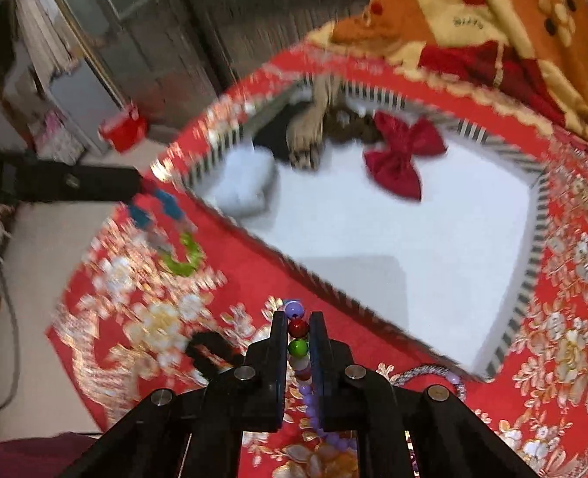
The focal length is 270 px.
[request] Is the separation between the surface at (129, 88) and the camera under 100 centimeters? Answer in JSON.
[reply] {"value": false}
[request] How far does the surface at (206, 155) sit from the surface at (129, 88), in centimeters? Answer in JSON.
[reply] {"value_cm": 228.4}
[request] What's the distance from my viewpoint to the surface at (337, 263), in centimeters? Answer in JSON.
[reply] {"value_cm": 22.2}
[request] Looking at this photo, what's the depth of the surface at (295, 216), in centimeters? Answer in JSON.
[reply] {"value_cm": 25.4}
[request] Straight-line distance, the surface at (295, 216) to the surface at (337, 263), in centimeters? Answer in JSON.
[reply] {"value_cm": 6.3}
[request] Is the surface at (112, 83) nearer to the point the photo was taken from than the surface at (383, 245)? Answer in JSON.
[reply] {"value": false}
